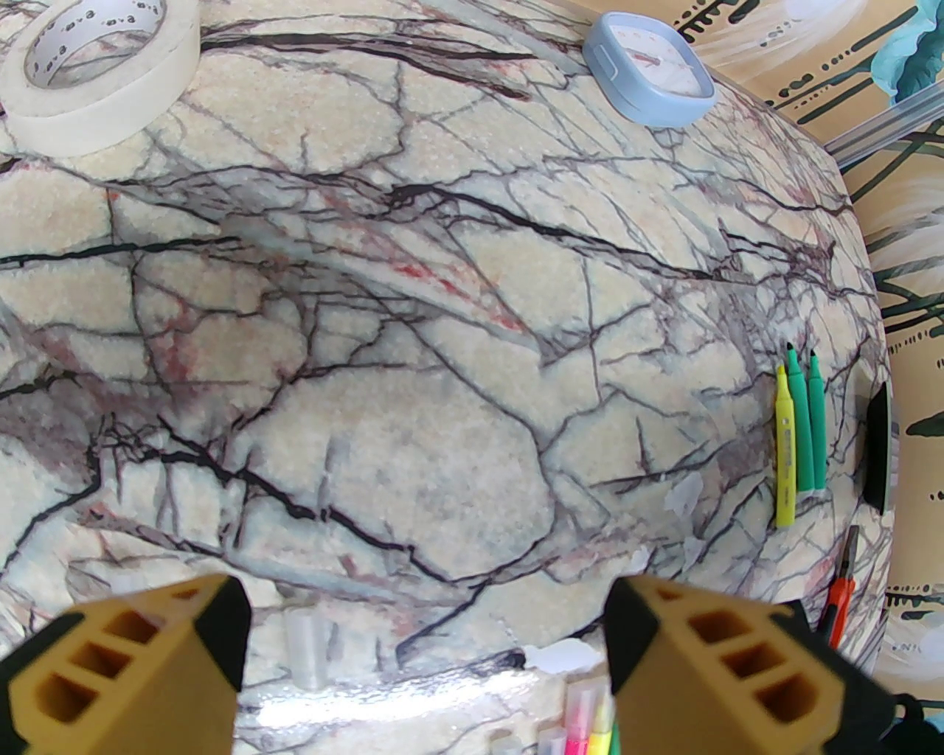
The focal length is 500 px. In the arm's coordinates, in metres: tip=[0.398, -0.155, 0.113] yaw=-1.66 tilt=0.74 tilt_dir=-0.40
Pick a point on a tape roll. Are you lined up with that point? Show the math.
Tape roll: pixel (70, 122)
Going straight down, the gripper lands at: (333, 530)
Error right in the image ≈ -0.136 m
Error up in the image ≈ 0.163 m
Image right, in the arm's axes = (cos(yaw), sin(yaw)) = (cos(-1.66), sin(-1.66)) = (-0.089, -0.996)
Image up, in the arm's axes = (-sin(yaw), cos(yaw)) = (0.996, -0.089)
Move = error right * image right + error up * image up = -0.136 * (-0.089, -0.996) + 0.163 * (0.996, -0.089) = (0.174, 0.121) m
Target = tip + move = (0.398, -0.155) + (0.174, 0.121) = (0.572, -0.034) m
Distance to move = sqrt(0.174^2 + 0.121^2) = 0.212 m
Lined up (within 0.02 m)? 0.212 >= 0.02, so no
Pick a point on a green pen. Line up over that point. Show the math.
Green pen: pixel (794, 376)
Going straight down, the gripper lands at: (333, 530)
Error right in the image ≈ 0.333 m
Error up in the image ≈ 0.076 m
Image right, in the arm's axes = (cos(yaw), sin(yaw)) = (cos(-1.66), sin(-1.66)) = (-0.089, -0.996)
Image up, in the arm's axes = (-sin(yaw), cos(yaw)) = (0.996, -0.089)
Move = error right * image right + error up * image up = 0.333 * (-0.089, -0.996) + 0.076 * (0.996, -0.089) = (0.046, -0.338) m
Target = tip + move = (0.398, -0.155) + (0.046, -0.338) = (0.444, -0.493) m
Distance to move = sqrt(0.046^2 + (-0.338)^2) = 0.341 m
Already lined up (within 0.02 m)? 0.341 >= 0.02, so no
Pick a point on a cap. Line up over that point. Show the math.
Cap: pixel (581, 696)
Going straight down, the gripper lands at: (333, 530)
Error right in the image ≈ 0.123 m
Error up in the image ≈ -0.102 m
Image right, in the arm's axes = (cos(yaw), sin(yaw)) = (cos(-1.66), sin(-1.66)) = (-0.089, -0.996)
Image up, in the arm's axes = (-sin(yaw), cos(yaw)) = (0.996, -0.089)
Move = error right * image right + error up * image up = 0.123 * (-0.089, -0.996) + (-0.102) * (0.996, -0.089) = (-0.113, -0.113) m
Target = tip + move = (0.398, -0.155) + (-0.113, -0.113) = (0.285, -0.268) m
Distance to move = sqrt((-0.113)^2 + (-0.113)^2) = 0.160 m
Already lined up (within 0.02 m)? 0.160 >= 0.02, so no
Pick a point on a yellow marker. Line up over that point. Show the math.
Yellow marker: pixel (785, 405)
Going straight down, the gripper lands at: (333, 530)
Error right in the image ≈ 0.309 m
Error up in the image ≈ 0.054 m
Image right, in the arm's axes = (cos(yaw), sin(yaw)) = (cos(-1.66), sin(-1.66)) = (-0.089, -0.996)
Image up, in the arm's axes = (-sin(yaw), cos(yaw)) = (0.996, -0.089)
Move = error right * image right + error up * image up = 0.309 * (-0.089, -0.996) + 0.054 * (0.996, -0.089) = (0.026, -0.313) m
Target = tip + move = (0.398, -0.155) + (0.026, -0.313) = (0.424, -0.468) m
Distance to move = sqrt(0.026^2 + (-0.313)^2) = 0.314 m
Already lined up (within 0.02 m)? 0.314 >= 0.02, so no
